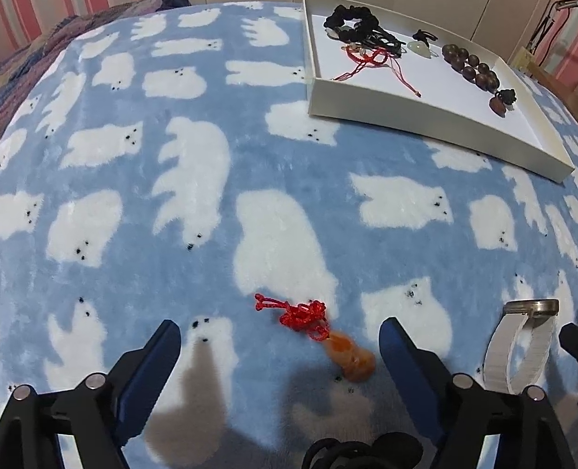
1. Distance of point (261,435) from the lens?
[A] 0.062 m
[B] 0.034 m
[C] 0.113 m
C
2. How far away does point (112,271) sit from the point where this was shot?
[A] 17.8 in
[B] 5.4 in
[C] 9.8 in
B
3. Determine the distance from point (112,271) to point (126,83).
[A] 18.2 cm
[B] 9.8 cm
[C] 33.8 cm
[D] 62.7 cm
A
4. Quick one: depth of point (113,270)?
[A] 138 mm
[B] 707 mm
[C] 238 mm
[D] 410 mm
A
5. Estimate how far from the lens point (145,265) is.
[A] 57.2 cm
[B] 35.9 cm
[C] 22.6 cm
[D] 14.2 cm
D
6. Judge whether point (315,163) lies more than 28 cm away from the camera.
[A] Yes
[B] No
B
